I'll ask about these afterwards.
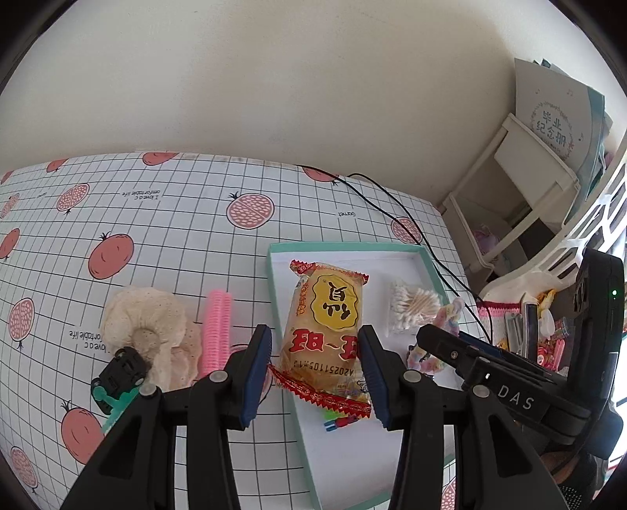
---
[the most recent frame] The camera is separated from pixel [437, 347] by 14 cm.
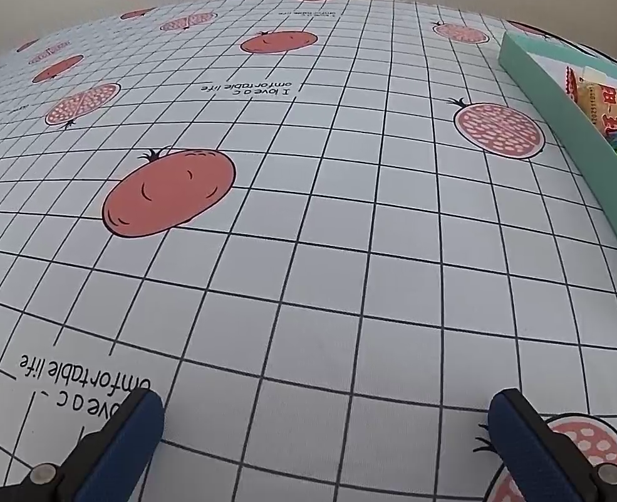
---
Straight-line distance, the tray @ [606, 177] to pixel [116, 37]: 54 cm.
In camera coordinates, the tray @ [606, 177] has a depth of 16 cm.
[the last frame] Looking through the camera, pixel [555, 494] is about 6 cm away.
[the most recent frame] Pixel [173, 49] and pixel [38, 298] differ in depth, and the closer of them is pixel [38, 298].
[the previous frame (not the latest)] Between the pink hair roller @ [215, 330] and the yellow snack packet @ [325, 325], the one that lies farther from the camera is the pink hair roller.
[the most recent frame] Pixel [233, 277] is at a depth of 15 cm.
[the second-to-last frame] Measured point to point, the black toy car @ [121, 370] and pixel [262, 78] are 45 cm apart.
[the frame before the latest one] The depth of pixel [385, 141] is 42 cm.
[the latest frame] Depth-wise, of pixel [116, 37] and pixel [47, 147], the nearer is pixel [47, 147].
